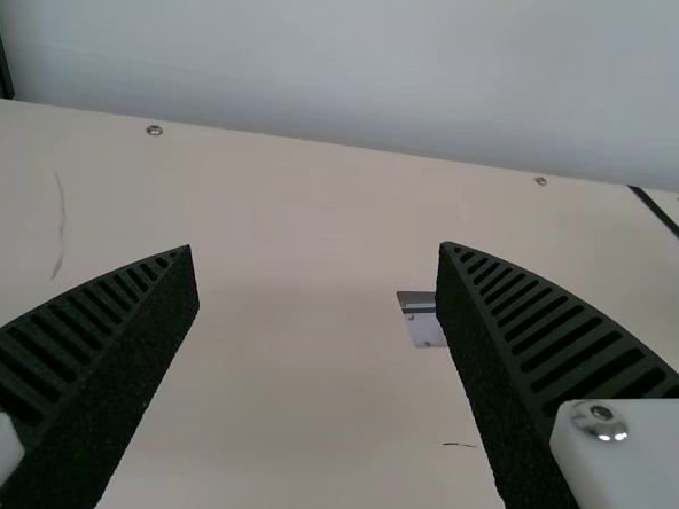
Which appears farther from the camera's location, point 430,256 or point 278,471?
point 430,256

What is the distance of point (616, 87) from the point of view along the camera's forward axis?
0.538 metres

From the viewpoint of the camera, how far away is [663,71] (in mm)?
534

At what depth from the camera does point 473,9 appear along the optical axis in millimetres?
444

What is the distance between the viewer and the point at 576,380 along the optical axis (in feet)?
0.263

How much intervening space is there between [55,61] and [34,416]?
1.467 ft

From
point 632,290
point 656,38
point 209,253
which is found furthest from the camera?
point 656,38

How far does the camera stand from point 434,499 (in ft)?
0.821

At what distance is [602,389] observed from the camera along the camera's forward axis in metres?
0.078

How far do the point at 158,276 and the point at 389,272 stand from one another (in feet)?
0.875

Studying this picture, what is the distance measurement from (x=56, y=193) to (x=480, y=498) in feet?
1.155

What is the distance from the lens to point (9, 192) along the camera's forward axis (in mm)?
318

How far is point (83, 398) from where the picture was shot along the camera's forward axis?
0.080 m

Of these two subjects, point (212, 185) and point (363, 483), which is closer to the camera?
point (363, 483)

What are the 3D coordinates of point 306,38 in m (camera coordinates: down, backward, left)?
(-0.213, -0.436, 0.032)

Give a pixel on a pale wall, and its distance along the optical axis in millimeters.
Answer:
(358, 64), 465 millimeters

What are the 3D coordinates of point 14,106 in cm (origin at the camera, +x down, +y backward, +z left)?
(-12.8, -38.6, 28.1)

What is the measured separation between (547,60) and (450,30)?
0.422 feet
